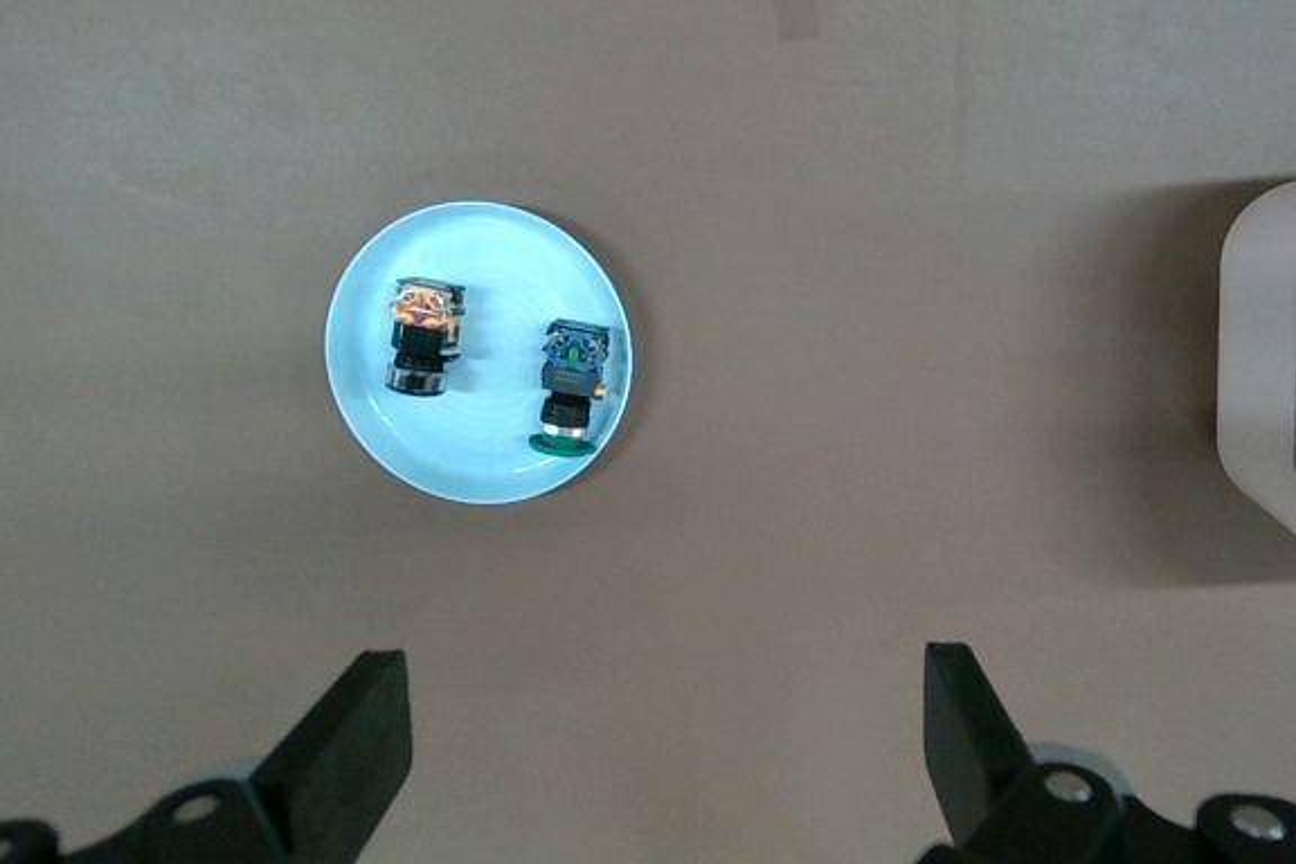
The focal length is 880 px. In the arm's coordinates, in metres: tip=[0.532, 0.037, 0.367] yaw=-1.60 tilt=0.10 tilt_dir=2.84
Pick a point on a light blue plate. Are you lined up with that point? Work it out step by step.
Light blue plate: pixel (457, 446)
Where the gripper would land: (726, 324)
Offset right in the picture ≈ -0.169 m
Offset up in the picture ≈ -0.074 m
Picture right, in the arm's axes = (cos(yaw), sin(yaw)) = (cos(-1.60), sin(-1.60)) = (-0.029, -1.000)
Picture up, in the arm's axes = (-sin(yaw), cos(yaw)) = (1.000, -0.029)
Move = offset right × picture right + offset up × picture up = -0.169 × (-0.029, -1.000) + (-0.074) × (1.000, -0.029) = (-0.069, 0.171) m
Target = tip + move = (0.532, 0.037) + (-0.069, 0.171) = (0.463, 0.208) m
Distance to move = √((-0.069)² + 0.171²) = 0.184 m
Lined up (within 0.02 m)? 0.184 ≥ 0.02, so no
